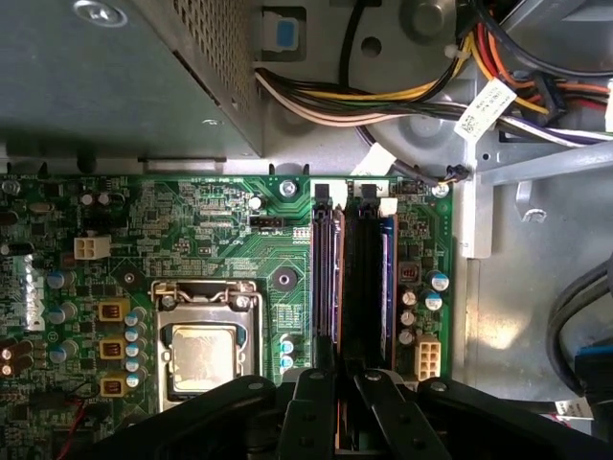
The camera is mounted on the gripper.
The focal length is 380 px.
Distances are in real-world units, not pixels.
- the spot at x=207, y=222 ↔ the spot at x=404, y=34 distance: 13cm
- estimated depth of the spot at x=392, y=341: 16cm
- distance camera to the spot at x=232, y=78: 11cm
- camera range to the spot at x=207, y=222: 18cm
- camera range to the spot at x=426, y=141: 19cm
